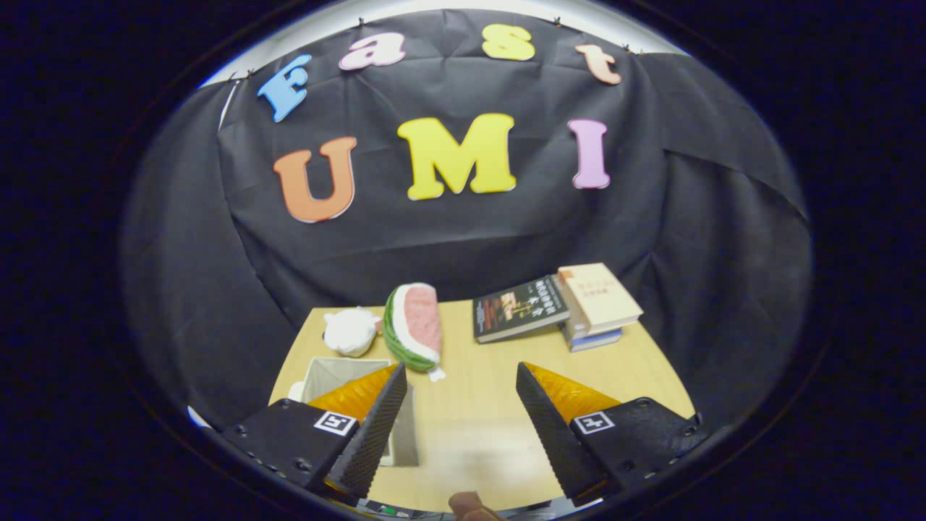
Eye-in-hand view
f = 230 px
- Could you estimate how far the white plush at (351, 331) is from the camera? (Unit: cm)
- around 54.4 centimetres
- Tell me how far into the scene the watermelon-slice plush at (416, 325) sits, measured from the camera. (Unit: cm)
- around 53.2 centimetres
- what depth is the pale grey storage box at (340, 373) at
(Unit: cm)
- around 39.8 centimetres
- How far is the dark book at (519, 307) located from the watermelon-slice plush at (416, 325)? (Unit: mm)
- around 286 millimetres
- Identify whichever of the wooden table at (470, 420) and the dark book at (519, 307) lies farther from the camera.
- the dark book
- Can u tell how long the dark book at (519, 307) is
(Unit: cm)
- around 26.4 centimetres
